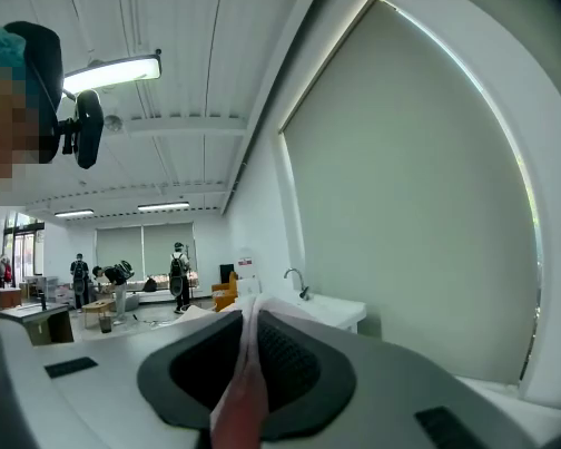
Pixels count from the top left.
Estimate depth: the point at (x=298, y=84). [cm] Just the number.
126.3

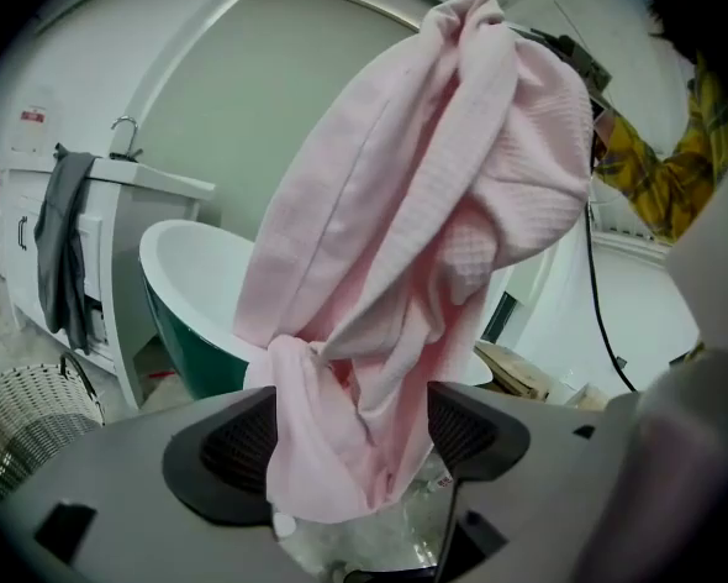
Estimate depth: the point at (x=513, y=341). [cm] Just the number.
162.4

